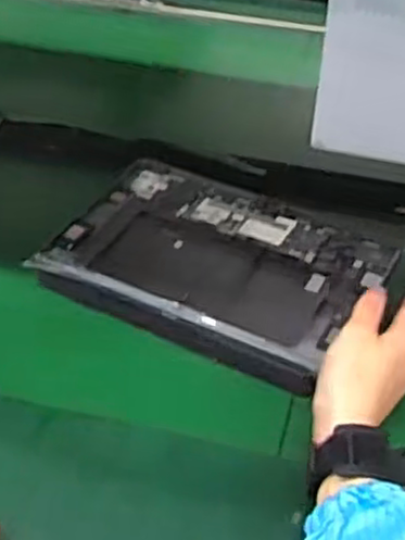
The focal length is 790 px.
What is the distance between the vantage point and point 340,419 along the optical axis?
1.525 ft

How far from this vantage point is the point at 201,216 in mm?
669

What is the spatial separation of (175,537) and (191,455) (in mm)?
62

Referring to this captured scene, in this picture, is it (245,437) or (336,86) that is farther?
(336,86)

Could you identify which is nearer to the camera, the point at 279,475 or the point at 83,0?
the point at 279,475

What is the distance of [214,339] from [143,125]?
70.8cm

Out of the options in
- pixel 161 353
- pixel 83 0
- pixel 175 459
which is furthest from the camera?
pixel 83 0

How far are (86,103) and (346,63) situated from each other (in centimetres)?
69.9

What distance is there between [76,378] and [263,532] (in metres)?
0.175

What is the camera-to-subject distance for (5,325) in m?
0.579

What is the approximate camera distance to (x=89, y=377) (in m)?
0.554

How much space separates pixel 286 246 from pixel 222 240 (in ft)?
0.172

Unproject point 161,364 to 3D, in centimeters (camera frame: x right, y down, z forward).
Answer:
(-3.0, 6.8, 56.2)

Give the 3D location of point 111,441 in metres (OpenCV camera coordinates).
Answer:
(-0.061, 0.115, 0.520)

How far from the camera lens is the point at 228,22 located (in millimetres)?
1078

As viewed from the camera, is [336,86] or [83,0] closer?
[336,86]

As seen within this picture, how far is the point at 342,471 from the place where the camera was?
1.441 ft

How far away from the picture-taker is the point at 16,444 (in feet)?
1.688

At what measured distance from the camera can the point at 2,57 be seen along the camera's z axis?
127.1 cm

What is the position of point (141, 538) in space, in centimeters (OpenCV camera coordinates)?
(-3.7, 16.3, 46.8)

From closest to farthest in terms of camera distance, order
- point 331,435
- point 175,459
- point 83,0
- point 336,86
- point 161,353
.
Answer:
1. point 331,435
2. point 175,459
3. point 161,353
4. point 336,86
5. point 83,0

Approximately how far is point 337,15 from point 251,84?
0.499m

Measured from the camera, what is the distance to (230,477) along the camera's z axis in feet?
1.640
